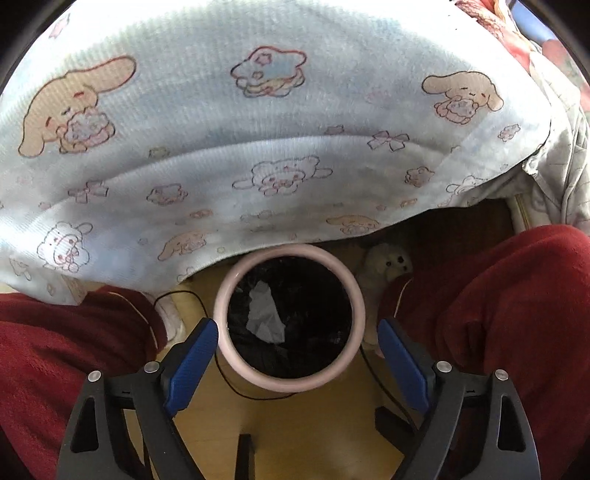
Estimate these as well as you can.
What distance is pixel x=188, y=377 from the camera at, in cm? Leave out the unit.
7.1

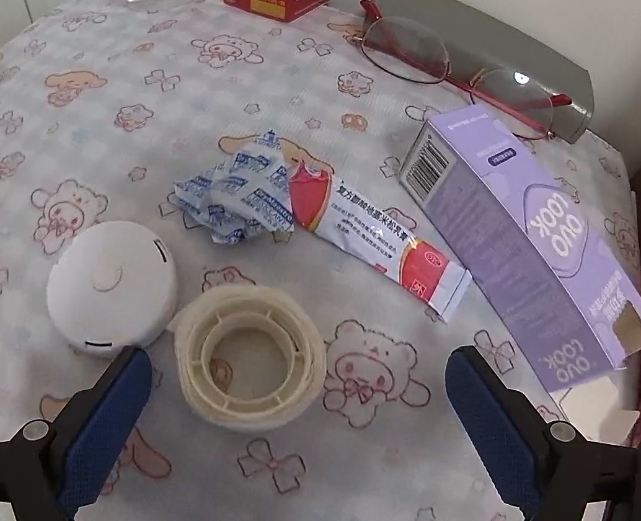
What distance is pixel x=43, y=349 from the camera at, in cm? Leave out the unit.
10.8

